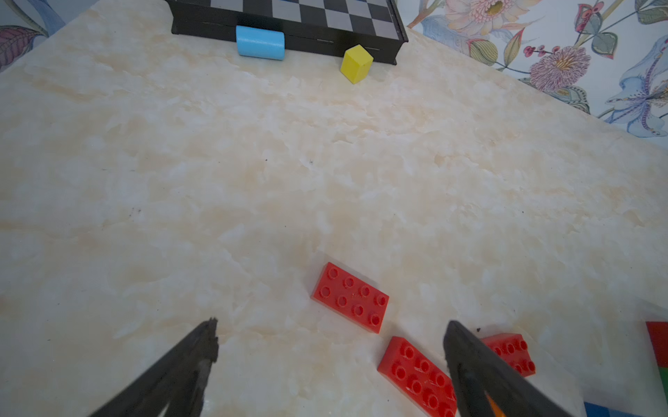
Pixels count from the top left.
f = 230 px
sideways move needed to align with the red lego brick located at x=423, y=383?
0.076 m right
How far does the hand need to go straight ahead to be even with the red lego brick located at x=423, y=383?
about 0.046 m
In the gripper frame, how far must I translate up or down so I'm aligned with the red lego brick located at x=423, y=383?
0.122 m down
